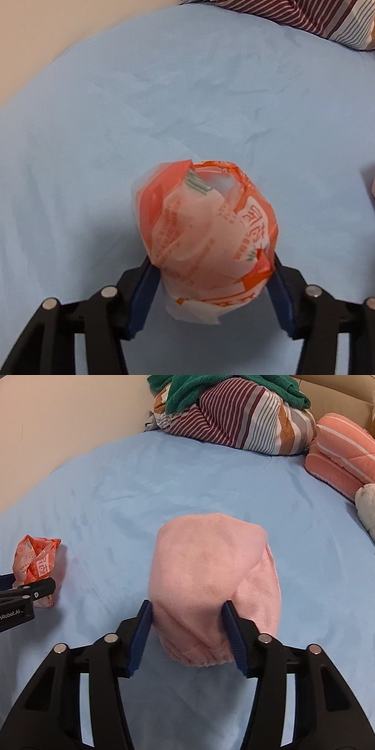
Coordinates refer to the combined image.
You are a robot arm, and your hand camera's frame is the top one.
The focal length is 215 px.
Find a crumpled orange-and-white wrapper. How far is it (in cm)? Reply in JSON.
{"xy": [207, 235], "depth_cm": 8.8}
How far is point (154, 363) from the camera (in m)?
0.102
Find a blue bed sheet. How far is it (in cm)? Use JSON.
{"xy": [176, 110], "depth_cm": 19.9}
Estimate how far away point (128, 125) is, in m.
0.189
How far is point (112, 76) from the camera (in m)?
0.234
